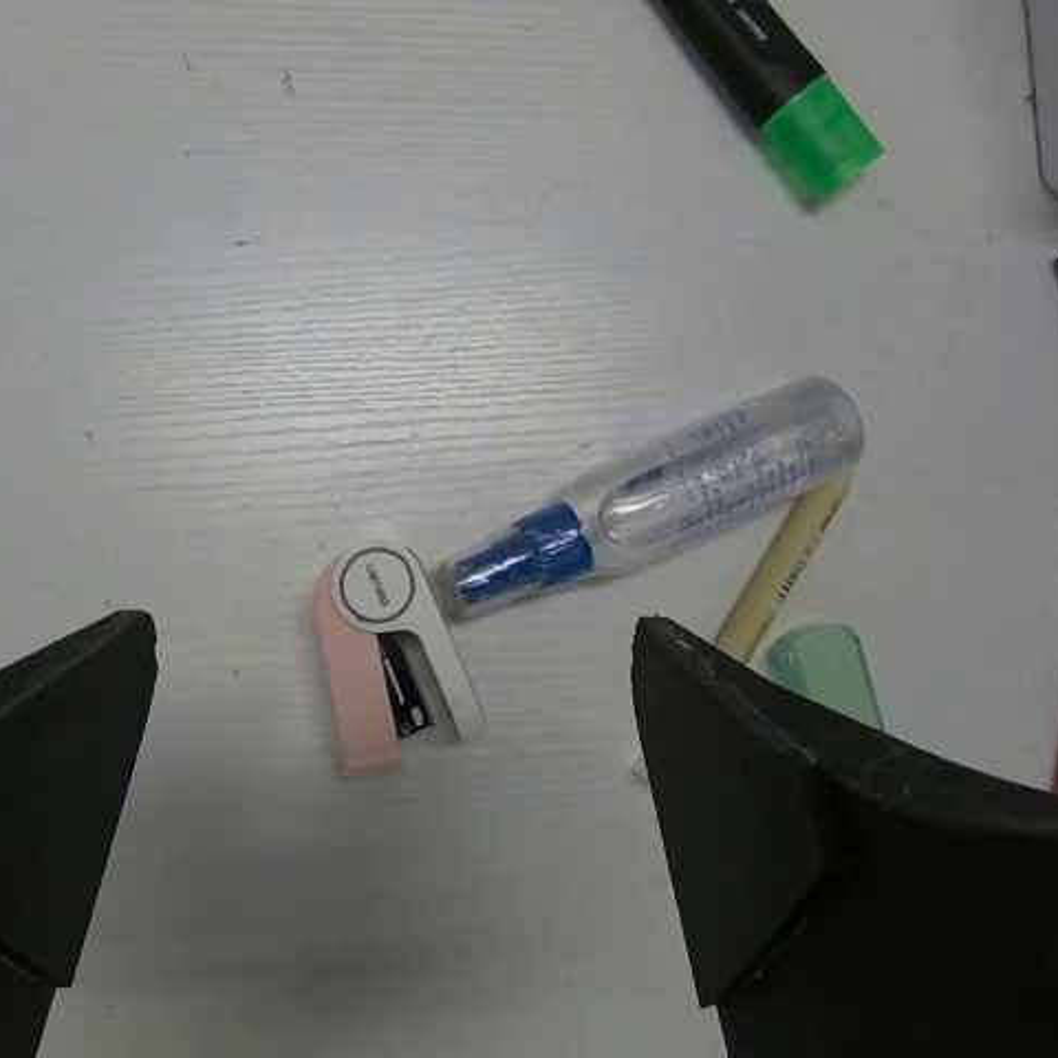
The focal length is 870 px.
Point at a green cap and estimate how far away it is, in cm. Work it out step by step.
Position in the image: (821, 144)
Endpoints: (787, 101), (850, 183)
Apparent span = sqrt((850 - 787)**2 + (183 - 101)**2) = 103 px
True span ~ 3.3 cm
Depth = focal length * true span / apparent span = 870 * 3.3 / 103 = 27.9 cm
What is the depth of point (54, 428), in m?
0.26
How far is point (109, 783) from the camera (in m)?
0.13
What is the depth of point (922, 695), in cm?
28.5
